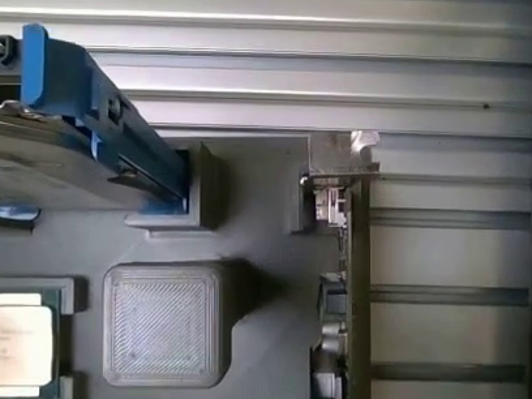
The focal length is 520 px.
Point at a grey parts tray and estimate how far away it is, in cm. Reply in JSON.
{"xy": [257, 249], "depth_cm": 26.0}
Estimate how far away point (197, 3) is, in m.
0.27
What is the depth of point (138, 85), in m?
0.27
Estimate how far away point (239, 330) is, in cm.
25.8
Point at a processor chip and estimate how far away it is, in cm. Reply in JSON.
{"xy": [12, 344], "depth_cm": 23.9}
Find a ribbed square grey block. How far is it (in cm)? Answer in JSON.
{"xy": [166, 325], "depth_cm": 11.7}
